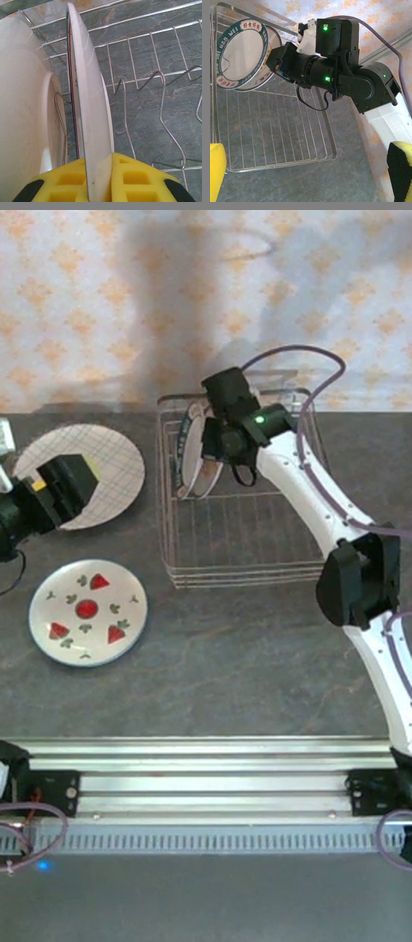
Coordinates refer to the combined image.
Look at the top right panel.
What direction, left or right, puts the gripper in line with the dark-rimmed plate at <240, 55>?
left

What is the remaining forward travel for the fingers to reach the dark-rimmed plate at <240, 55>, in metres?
0.384

